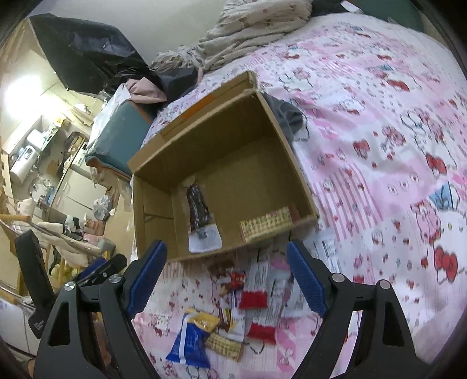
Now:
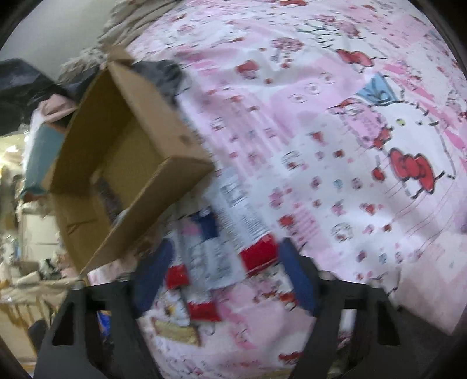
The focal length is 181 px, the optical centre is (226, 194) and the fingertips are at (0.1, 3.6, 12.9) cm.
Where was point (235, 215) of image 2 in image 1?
[328, 265]
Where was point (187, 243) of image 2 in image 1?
[273, 274]
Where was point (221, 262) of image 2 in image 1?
[301, 298]
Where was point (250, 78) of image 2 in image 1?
[362, 157]
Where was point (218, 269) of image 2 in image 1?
[297, 302]
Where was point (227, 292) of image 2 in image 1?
[291, 322]
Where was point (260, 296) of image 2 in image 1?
[316, 330]
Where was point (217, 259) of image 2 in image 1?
[299, 295]
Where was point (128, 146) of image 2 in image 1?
[238, 168]
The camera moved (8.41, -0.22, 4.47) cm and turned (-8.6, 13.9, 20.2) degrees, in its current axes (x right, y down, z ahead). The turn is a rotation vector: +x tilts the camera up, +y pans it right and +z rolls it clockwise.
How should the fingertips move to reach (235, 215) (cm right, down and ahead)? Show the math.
In image 1: (328, 265)
Lens distortion: too large to triangulate
Depth by eye ≈ 17.1 cm
Right of the camera = (x − centre x) × depth ÷ focal length = (235 − 226) × 17.1 ÷ 181 = 0.9 cm
Down from the camera = (y − centre y) × depth ÷ focal length = (215 − 194) × 17.1 ÷ 181 = 2.0 cm
From the fingertips = (right, down, depth) − fingertips = (0.9, 2.0, 17.1) − (0.1, 3.6, 12.9) = (0.8, -1.6, 4.2) cm
Is that point where the fingertips would close? no
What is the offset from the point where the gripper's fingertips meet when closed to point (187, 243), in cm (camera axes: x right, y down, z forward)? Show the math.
In image 1: (273, 274)
Lens distortion: too large to triangulate
Depth by eye ≈ 20.9 cm
Right of the camera ≈ -4.7 cm
Down from the camera ≈ 5.9 cm
From the fingertips = (right, down, depth) − fingertips = (-4.7, 5.9, 20.9) − (0.1, 3.6, 12.9) = (-4.8, 2.3, 8.0) cm
Is that point where the fingertips would close? no
